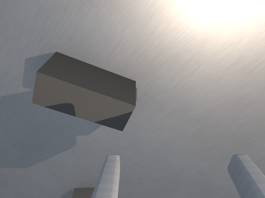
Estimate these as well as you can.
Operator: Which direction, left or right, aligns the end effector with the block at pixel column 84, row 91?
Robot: Left.
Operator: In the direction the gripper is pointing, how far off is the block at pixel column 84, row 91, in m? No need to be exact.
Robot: 0.07 m.
